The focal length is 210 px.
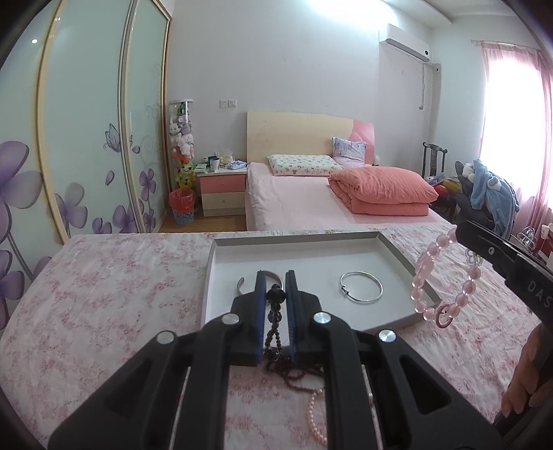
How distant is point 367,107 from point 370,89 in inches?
10.09

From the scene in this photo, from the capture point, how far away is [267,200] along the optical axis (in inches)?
54.64

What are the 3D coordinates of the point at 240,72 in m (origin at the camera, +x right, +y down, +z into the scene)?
(-0.361, -1.582, 1.758)

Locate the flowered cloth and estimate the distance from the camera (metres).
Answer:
(104, 294), 0.252 metres

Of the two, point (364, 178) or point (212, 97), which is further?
point (212, 97)

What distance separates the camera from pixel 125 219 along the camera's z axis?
1.246 m

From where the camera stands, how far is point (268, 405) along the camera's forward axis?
0.156 m

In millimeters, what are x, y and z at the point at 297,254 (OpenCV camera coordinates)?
(39, 51, 378)

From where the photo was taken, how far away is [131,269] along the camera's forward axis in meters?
0.315

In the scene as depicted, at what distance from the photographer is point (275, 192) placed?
149.9 centimetres

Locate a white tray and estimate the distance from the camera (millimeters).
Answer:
[390,248], 369 millimeters

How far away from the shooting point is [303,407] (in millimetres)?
154

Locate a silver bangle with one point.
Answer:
[361,288]

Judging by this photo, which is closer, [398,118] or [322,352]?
[322,352]

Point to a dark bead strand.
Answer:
(273,328)

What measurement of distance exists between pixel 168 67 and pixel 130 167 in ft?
4.237

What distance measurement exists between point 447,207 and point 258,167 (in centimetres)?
223.9

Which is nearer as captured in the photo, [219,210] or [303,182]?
[303,182]

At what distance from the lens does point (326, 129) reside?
212.7cm

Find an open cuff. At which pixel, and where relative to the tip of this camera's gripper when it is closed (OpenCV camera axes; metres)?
(242, 282), offset (-0.050, 0.050, 0.181)

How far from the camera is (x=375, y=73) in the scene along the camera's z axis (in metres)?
1.904

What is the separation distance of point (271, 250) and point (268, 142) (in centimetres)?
195.5
